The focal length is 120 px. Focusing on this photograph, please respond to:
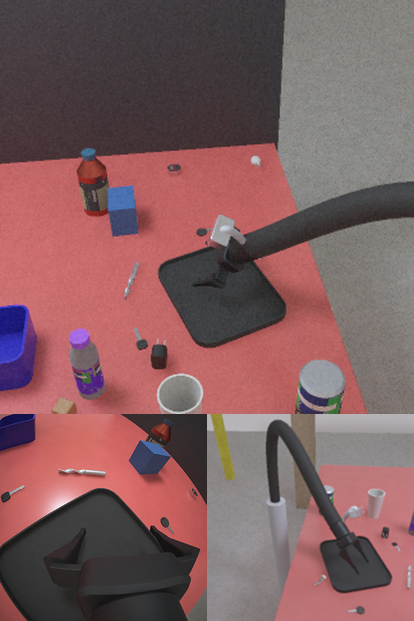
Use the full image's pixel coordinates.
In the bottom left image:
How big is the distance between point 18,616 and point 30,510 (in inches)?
6.58

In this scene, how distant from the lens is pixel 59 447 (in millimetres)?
253

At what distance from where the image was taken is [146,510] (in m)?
0.232

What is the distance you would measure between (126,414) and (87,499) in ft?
2.730

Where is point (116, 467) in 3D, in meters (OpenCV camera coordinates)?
(0.030, -0.122, 0.267)

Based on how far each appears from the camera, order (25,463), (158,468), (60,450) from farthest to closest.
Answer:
(158,468) > (60,450) > (25,463)

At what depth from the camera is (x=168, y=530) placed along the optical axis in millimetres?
225

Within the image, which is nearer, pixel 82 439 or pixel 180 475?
pixel 82 439

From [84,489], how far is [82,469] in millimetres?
58

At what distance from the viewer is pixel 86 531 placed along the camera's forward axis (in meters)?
0.173

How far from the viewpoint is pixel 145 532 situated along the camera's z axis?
0.199 m

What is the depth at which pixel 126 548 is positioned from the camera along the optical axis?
0.178 metres

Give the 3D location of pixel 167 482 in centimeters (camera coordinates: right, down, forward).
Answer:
(19.7, -10.9, 31.3)

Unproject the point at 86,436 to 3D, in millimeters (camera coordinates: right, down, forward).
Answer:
(-55, -266, 314)

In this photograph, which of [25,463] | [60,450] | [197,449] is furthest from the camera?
[197,449]

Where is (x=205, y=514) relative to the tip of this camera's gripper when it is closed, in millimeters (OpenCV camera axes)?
(364, -27, 164)

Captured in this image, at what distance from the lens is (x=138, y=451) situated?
0.256 meters

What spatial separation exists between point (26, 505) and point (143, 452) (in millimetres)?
277

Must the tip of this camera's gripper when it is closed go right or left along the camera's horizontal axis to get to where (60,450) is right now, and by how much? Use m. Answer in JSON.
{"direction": "left", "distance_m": 0.129}

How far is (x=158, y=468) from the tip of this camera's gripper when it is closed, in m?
0.247

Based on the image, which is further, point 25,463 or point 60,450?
point 60,450

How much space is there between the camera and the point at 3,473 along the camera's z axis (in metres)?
0.176

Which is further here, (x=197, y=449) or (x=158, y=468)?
(x=197, y=449)

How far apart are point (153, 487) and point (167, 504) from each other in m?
0.057

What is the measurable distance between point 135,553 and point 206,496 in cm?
44.8

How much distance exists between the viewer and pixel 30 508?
0.166m
